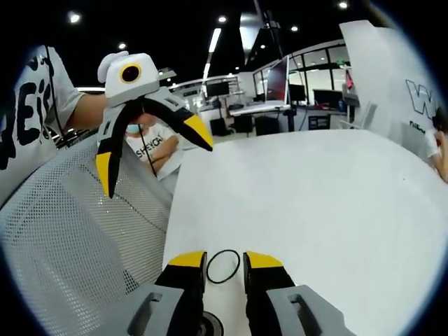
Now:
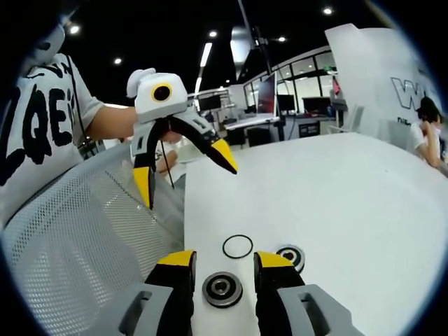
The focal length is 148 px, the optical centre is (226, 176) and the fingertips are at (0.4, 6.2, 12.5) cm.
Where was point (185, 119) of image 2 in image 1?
[157, 99]
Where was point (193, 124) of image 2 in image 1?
[166, 103]
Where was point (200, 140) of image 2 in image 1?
[173, 118]
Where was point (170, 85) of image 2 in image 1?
[139, 64]
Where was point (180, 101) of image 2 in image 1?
[151, 81]
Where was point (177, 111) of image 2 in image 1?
[148, 92]
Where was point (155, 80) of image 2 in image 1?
[124, 61]
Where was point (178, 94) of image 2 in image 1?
[147, 74]
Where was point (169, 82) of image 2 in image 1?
[138, 61]
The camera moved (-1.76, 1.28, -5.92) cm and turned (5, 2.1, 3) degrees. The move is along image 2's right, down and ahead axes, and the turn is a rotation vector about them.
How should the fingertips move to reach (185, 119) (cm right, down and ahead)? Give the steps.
Match in image 1: (157, 99)
Lens distortion: too large to triangulate
Depth by eye ≈ 19.5 cm
Right of the camera ≈ -6.0 cm
Down from the camera ≈ -8.3 cm
Offset = (right, down, depth) − fingertips = (-6.0, -8.3, 19.5) − (0.4, 6.2, 12.5) = (-6.4, -14.5, 7.0) cm
Between the fingers? no
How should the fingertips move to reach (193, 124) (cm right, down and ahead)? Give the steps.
Match in image 1: (166, 103)
Lens distortion: too large to triangulate
Depth by eye ≈ 19.3 cm
Right of the camera ≈ -4.6 cm
Down from the camera ≈ -7.2 cm
Offset = (right, down, depth) − fingertips = (-4.6, -7.2, 19.3) − (0.4, 6.2, 12.5) = (-5.0, -13.4, 6.8) cm
Between the fingers? no
